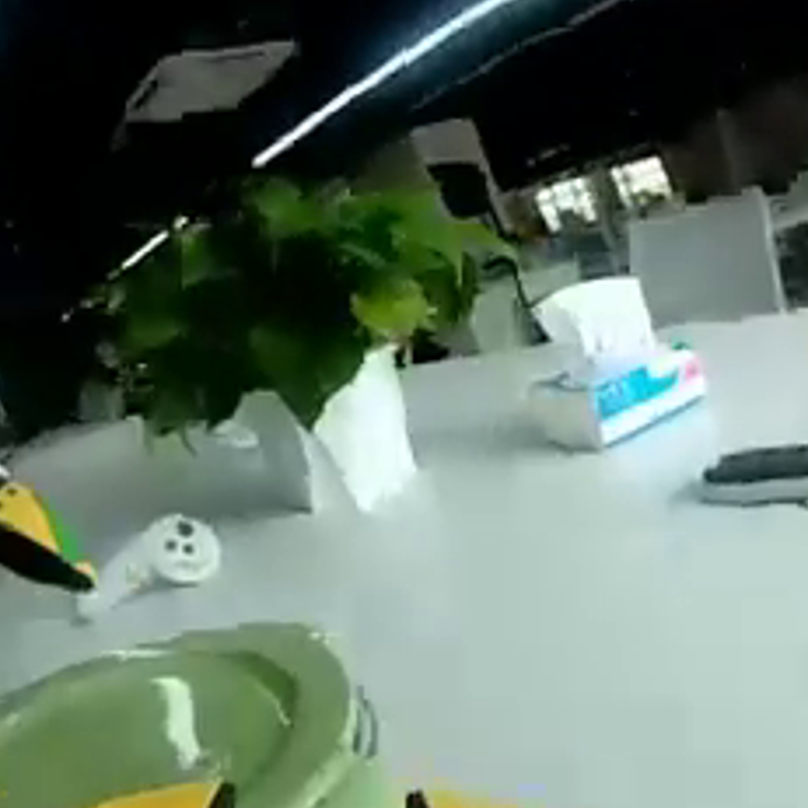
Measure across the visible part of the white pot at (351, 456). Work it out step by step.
Real size: about 14.2 cm
Edges: (265, 469), (403, 418)
Size in the image = sqrt((403 - 265)^2 + (469 - 418)^2) = 147 px
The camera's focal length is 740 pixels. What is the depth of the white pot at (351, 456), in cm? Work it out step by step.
Depth = focal length * real size / size in the image = 740 * 14.2 / 147 = 71.5 cm
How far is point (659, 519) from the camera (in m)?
0.43
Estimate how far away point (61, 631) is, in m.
0.58
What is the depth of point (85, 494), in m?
1.25
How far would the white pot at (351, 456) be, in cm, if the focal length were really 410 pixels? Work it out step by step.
Depth = focal length * real size / size in the image = 410 * 14.2 / 147 = 39.6 cm
